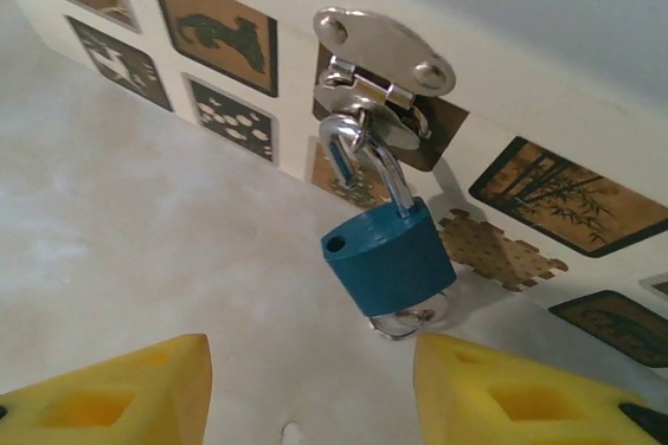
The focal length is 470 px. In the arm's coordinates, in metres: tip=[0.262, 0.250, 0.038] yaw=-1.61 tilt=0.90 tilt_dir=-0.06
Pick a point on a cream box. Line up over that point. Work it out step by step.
Cream box: pixel (296, 5)
Where the gripper would land: (309, 367)
Gap right in the picture: about -0.004 m
Gap up in the picture: about 0.046 m
Picture right, in the arm's axes = (cos(yaw), sin(yaw)) = (cos(-1.61), sin(-1.61)) = (-0.039, -0.999)
Picture up, in the arm's axes = (-sin(yaw), cos(yaw)) = (0.999, -0.039)
Move = gap right * picture right + gap up * picture up = -0.004 * (-0.039, -0.999) + 0.046 * (0.999, -0.039) = (0.046, 0.002) m
Target = tip + move = (0.262, 0.250) + (0.046, 0.002) = (0.308, 0.252) m
Distance to move = sqrt(0.046^2 + 0.002^2) = 0.046 m
Lined up already (within 0.02 m)? 0.046 >= 0.02, so no
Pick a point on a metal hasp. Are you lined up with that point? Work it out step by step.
Metal hasp: pixel (387, 51)
Where the gripper would land: (309, 367)
Gap right in the picture: about 0.010 m
Gap up in the picture: about 0.037 m
Picture right, in the arm's axes = (cos(yaw), sin(yaw)) = (cos(-1.61), sin(-1.61)) = (-0.039, -0.999)
Picture up, in the arm's axes = (-sin(yaw), cos(yaw)) = (0.999, -0.039)
Move = gap right * picture right + gap up * picture up = 0.010 * (-0.039, -0.999) + 0.037 * (0.999, -0.039) = (0.037, -0.011) m
Target = tip + move = (0.262, 0.250) + (0.037, -0.011) = (0.299, 0.239) m
Distance to move = sqrt(0.037^2 + (-0.011)^2) = 0.039 m
Lined up (within 0.02 m)? 0.039 >= 0.02, so no
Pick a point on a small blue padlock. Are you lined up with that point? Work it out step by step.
Small blue padlock: pixel (390, 257)
Where the gripper would land: (309, 367)
Gap right in the picture: about 0.016 m
Gap up in the picture: about 0.020 m
Picture right, in the arm's axes = (cos(yaw), sin(yaw)) = (cos(-1.61), sin(-1.61)) = (-0.039, -0.999)
Picture up, in the arm's axes = (-sin(yaw), cos(yaw)) = (0.999, -0.039)
Move = gap right * picture right + gap up * picture up = 0.016 * (-0.039, -0.999) + 0.020 * (0.999, -0.039) = (0.019, -0.017) m
Target = tip + move = (0.262, 0.250) + (0.019, -0.017) = (0.281, 0.233) m
Distance to move = sqrt(0.019^2 + (-0.017)^2) = 0.025 m
Lined up (within 0.02 m)? 0.025 >= 0.02, so no
